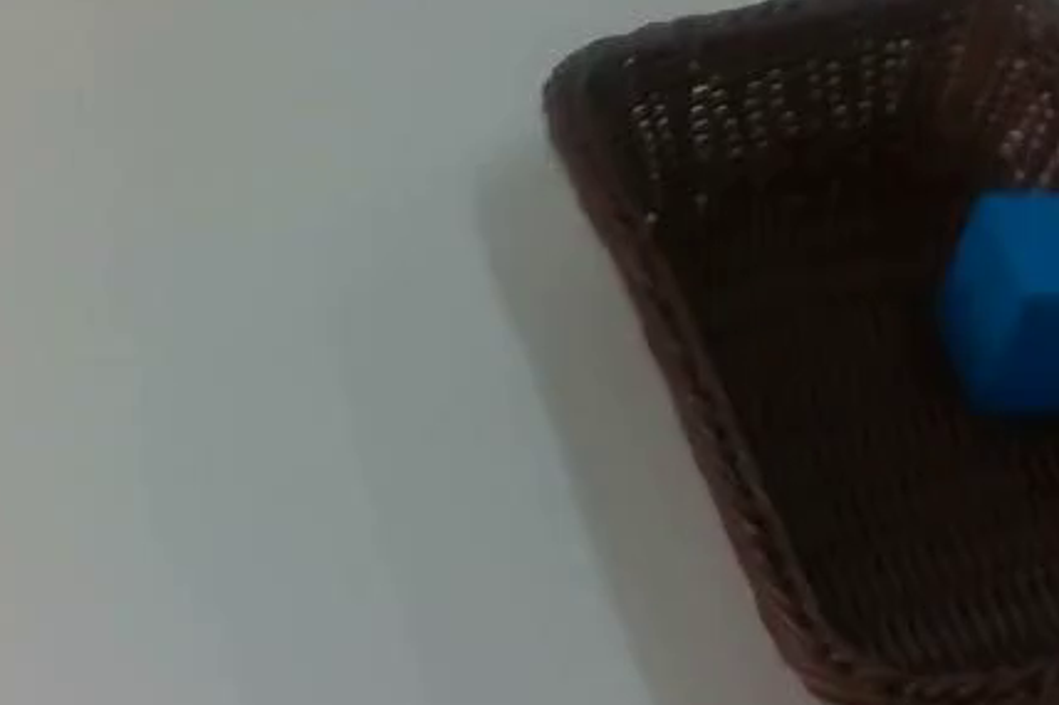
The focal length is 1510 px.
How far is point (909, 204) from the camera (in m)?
0.565
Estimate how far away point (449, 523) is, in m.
0.486
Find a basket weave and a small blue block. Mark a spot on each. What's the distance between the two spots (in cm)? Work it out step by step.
Basket weave: at (780, 159), depth ≈ 57.5 cm
Small blue block: at (1050, 307), depth ≈ 45.6 cm
Offset in the image plane ≈ 8.4 cm
Depth offset = 57.5 - 45.6 = 11.9 cm
Total distance = √(offset in the image plane² + depth offset²) = √(8.4² + 11.9²) = 14.6 cm
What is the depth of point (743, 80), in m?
0.558
